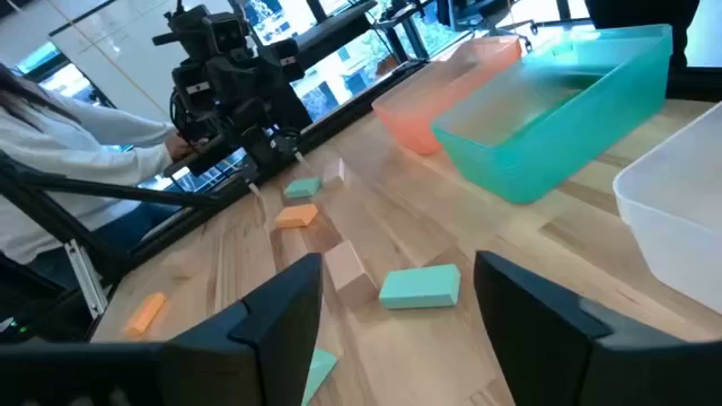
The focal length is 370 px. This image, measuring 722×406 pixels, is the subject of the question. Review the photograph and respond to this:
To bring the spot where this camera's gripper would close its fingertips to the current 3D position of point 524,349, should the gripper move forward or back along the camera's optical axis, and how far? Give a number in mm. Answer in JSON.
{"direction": "back", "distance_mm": 30}

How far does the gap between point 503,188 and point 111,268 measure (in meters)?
0.73

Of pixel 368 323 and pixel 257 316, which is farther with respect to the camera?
pixel 368 323

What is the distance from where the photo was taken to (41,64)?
9.696 feet

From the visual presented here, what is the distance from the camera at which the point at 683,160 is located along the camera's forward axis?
0.21 m

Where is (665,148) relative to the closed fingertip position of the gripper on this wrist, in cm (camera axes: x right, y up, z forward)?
(15.5, 4.9, 9.3)

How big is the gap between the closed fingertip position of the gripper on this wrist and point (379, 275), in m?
0.24

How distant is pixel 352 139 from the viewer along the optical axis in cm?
68.5

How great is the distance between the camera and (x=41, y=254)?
715 millimetres

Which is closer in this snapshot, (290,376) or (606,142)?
(290,376)

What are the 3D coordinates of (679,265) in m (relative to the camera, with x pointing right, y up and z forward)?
(0.163, -0.032, 0.190)

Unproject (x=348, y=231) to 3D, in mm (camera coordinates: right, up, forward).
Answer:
(-24, -33, 433)

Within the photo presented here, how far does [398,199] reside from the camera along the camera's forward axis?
0.43 m

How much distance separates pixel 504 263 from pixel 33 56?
13.514 feet

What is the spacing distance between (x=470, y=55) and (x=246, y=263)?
17.99 inches

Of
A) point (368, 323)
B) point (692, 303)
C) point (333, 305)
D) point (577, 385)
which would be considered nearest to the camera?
point (577, 385)

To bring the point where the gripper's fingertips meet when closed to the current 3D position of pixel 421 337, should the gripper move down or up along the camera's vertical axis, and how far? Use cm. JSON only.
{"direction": "down", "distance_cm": 8.0}

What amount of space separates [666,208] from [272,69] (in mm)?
487

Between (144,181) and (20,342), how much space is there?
0.38 m

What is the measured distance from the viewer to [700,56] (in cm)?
32.2

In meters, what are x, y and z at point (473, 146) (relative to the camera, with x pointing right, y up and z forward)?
(0.088, 0.049, 0.309)

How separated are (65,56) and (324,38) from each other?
111.97 inches

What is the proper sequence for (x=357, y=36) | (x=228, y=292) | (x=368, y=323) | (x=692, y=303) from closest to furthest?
(x=692, y=303) < (x=368, y=323) < (x=228, y=292) < (x=357, y=36)

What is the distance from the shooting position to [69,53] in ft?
8.92

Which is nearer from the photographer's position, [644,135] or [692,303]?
[692,303]

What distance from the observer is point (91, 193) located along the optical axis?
64.4 cm

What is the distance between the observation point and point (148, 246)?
0.72m
